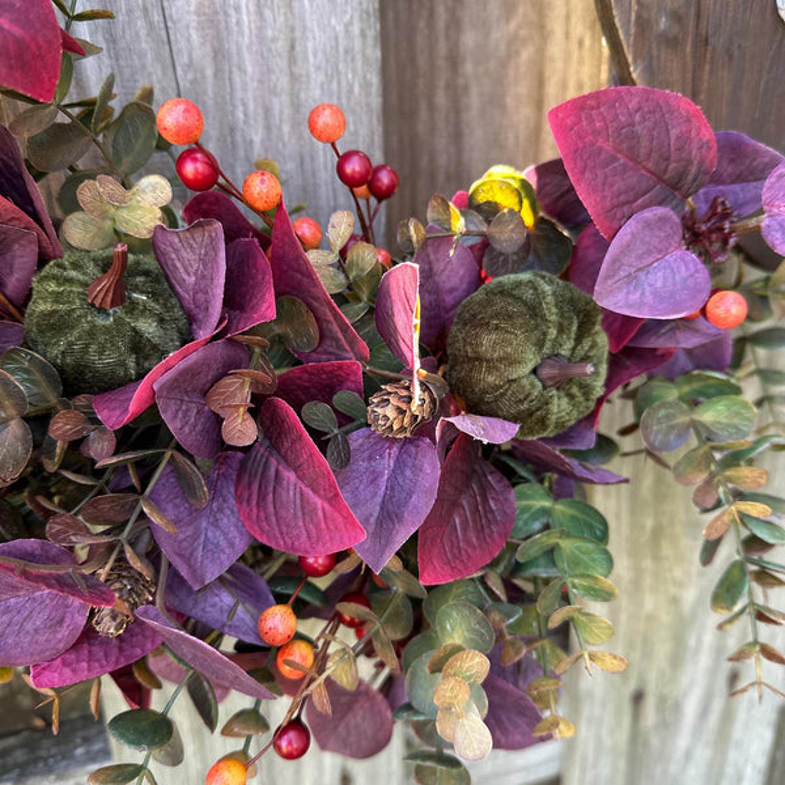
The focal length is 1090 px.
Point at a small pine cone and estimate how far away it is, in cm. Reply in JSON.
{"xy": [127, 597], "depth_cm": 34.4}
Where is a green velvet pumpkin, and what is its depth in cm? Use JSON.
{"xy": [521, 347], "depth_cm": 35.1}
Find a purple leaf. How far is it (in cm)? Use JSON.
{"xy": [633, 151], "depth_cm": 35.1}
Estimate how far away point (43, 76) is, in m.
0.300
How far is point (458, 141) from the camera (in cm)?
46.5
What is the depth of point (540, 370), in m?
0.355
